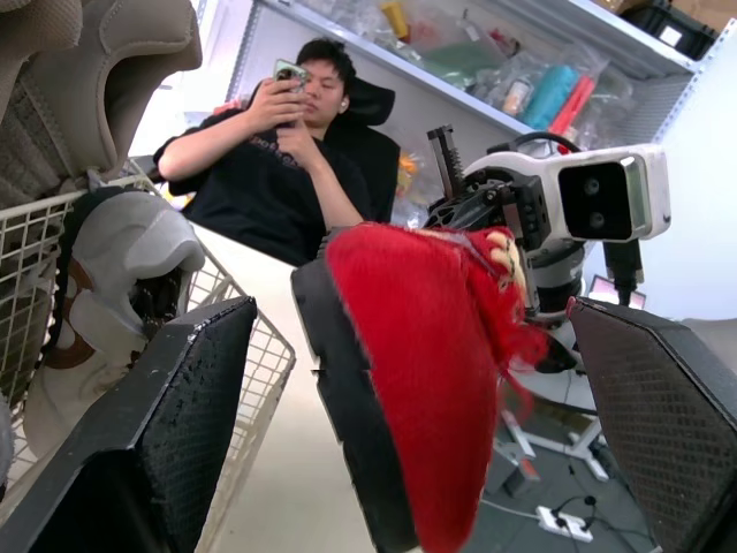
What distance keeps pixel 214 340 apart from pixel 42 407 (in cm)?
21.7

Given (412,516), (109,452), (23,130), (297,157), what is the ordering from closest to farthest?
(109,452)
(412,516)
(23,130)
(297,157)

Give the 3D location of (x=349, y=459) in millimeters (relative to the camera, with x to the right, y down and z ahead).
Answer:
(-5, 45, 111)

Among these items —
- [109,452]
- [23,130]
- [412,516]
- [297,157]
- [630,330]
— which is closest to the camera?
[109,452]

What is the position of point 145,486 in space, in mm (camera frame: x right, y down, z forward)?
(-29, 28, 59)

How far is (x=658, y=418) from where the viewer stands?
71mm

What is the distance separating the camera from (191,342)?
7.1 centimetres

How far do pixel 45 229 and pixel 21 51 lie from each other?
9.3 centimetres

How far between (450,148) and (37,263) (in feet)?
0.727

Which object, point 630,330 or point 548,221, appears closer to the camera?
point 630,330

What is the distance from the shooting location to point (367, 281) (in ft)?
0.388

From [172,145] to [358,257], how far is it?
1.120 m

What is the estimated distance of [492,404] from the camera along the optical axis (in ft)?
0.397

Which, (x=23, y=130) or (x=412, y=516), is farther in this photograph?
(x=23, y=130)

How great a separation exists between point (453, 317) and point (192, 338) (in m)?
0.071

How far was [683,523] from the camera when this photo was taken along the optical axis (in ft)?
0.214

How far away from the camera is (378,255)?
0.400 feet

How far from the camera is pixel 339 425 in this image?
0.111m

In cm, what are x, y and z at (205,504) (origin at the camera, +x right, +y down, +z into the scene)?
(-2.7, 3.8, 7.5)

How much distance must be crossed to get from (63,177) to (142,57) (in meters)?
0.073

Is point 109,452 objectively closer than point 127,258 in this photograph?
Yes

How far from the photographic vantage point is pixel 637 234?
0.730 feet

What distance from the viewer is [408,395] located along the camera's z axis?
0.111 meters
